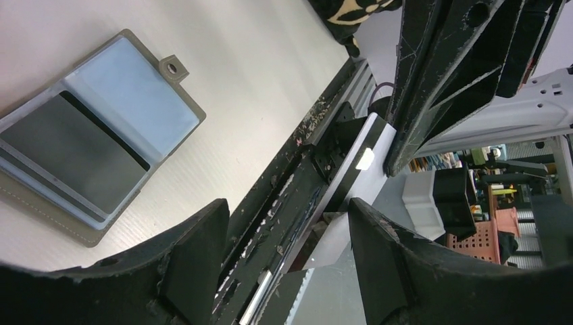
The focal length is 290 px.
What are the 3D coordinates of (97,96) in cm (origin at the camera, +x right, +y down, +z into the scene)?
(-15.5, -5.4, 23.1)

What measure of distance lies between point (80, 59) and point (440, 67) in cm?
26.6

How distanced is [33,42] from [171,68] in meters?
0.096

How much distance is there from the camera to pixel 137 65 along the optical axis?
0.253 meters

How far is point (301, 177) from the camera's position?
0.448 meters

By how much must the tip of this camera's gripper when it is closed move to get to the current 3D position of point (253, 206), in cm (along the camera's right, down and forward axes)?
(-4.5, 3.6, 22.0)

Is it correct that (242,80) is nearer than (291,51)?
Yes

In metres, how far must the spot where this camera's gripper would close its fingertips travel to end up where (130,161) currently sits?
0.165

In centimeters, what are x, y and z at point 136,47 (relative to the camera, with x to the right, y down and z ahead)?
(-13.6, -10.3, 25.5)

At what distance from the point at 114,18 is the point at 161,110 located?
0.093 meters

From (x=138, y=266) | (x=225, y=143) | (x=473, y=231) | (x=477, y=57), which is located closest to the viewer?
(x=138, y=266)

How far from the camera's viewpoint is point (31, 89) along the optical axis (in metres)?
0.210

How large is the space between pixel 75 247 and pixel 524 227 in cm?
471.6

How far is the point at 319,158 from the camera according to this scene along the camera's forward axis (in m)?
0.486

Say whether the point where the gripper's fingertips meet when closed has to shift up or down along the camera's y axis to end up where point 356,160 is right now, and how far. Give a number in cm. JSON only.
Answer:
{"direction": "up", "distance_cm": 2.0}

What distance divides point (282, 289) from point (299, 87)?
0.311m

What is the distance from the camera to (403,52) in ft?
0.469

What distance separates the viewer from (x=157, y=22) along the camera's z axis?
29.7 centimetres

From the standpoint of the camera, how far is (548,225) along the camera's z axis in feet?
11.419

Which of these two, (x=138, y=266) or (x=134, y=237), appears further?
(x=134, y=237)

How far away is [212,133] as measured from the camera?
33.2cm

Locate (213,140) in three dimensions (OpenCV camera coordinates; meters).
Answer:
(-0.088, -0.026, 0.333)

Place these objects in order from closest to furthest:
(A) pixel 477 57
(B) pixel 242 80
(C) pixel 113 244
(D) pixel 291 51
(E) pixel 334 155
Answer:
1. (A) pixel 477 57
2. (C) pixel 113 244
3. (B) pixel 242 80
4. (D) pixel 291 51
5. (E) pixel 334 155

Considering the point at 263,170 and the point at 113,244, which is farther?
the point at 263,170

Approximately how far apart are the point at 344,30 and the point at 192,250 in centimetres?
60.8

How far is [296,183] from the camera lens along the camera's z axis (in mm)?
435

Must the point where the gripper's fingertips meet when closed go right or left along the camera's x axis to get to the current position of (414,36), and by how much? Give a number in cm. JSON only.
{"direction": "right", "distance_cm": 6.1}
